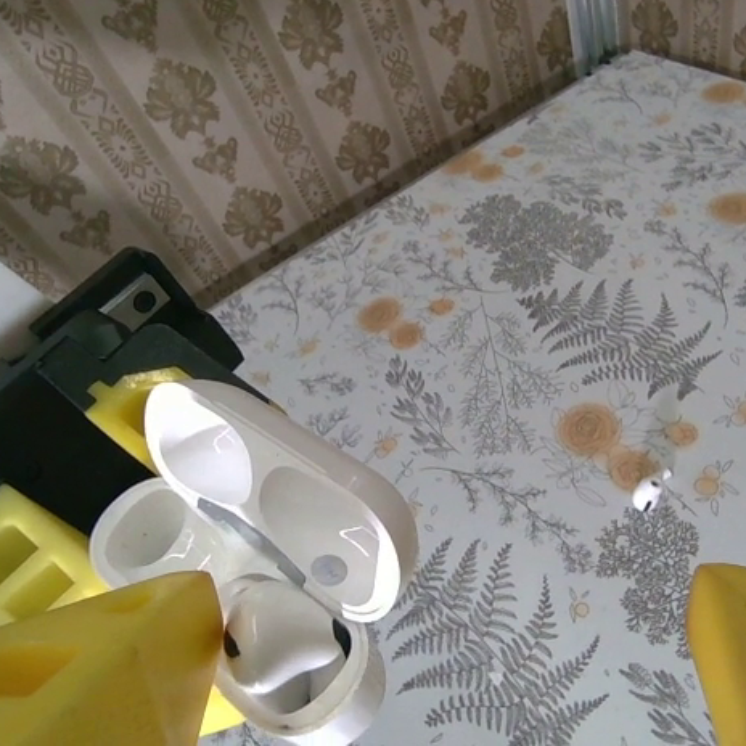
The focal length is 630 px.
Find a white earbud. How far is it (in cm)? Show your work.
Pixel: (278, 634)
Opposite edges: (225, 630), (342, 651)
Apparent size = sqrt((342 - 225)**2 + (651 - 630)**2) = 119 px
Real size ~ 1.8 cm
Distance from the camera = focal length * real size / apparent size = 630 * 1.8 / 119 = 9.5 cm
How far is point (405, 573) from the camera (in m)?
0.09
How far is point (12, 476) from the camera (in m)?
0.14
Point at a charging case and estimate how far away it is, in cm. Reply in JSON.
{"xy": [322, 524], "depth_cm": 9.7}
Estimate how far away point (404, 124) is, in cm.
71.3
